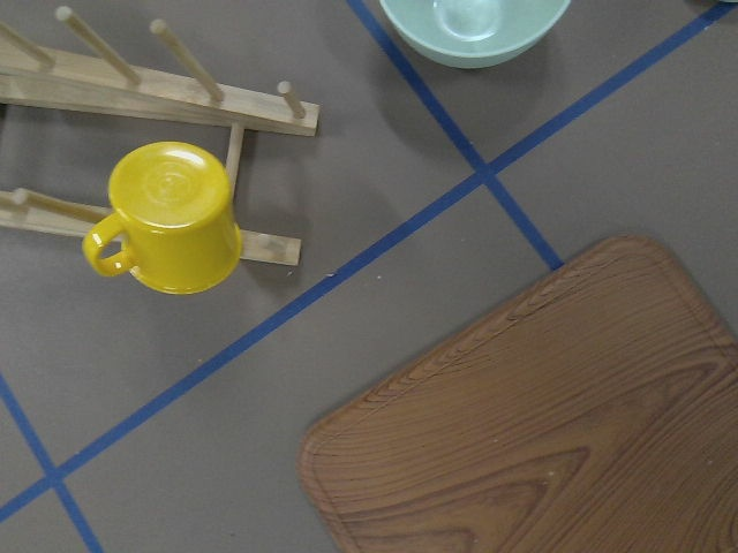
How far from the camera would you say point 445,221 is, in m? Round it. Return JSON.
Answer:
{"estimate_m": 0.39}
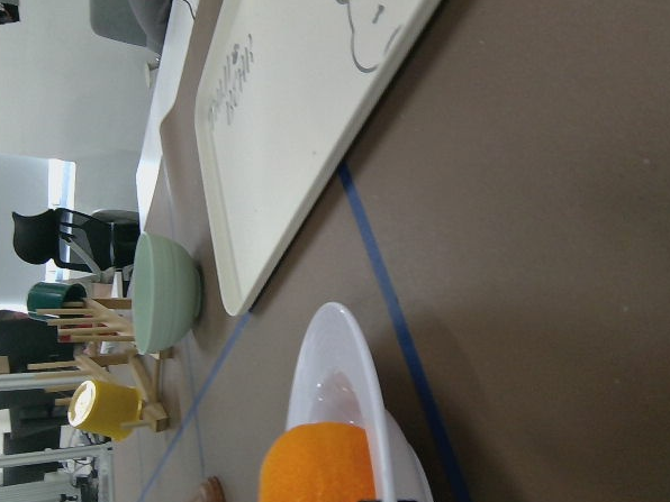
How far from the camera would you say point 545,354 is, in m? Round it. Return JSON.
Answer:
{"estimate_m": 0.18}
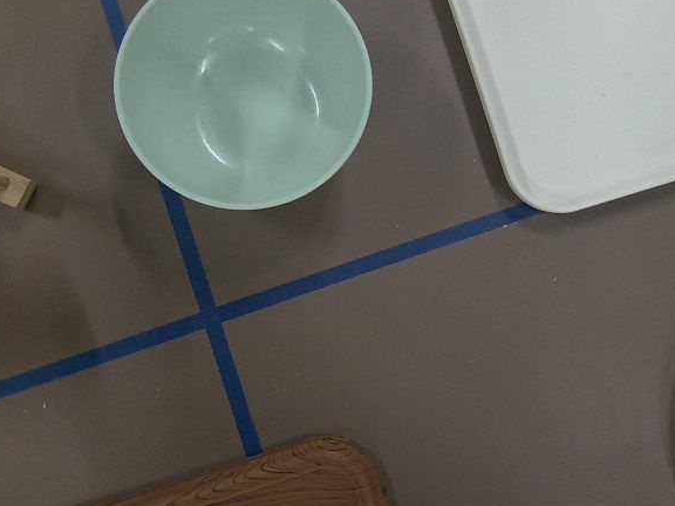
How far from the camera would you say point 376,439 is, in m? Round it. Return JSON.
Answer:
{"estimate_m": 0.33}
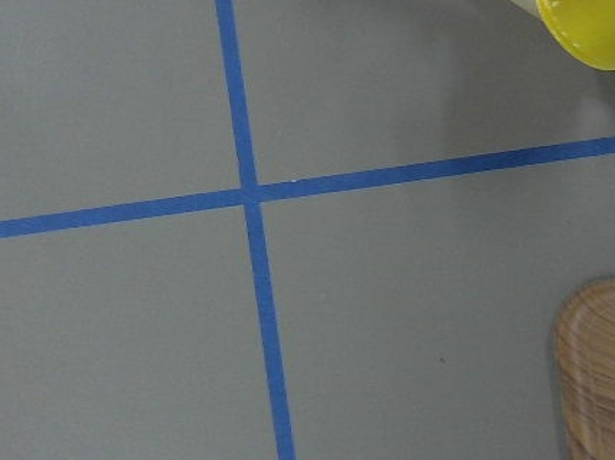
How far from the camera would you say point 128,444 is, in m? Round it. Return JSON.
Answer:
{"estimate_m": 0.40}
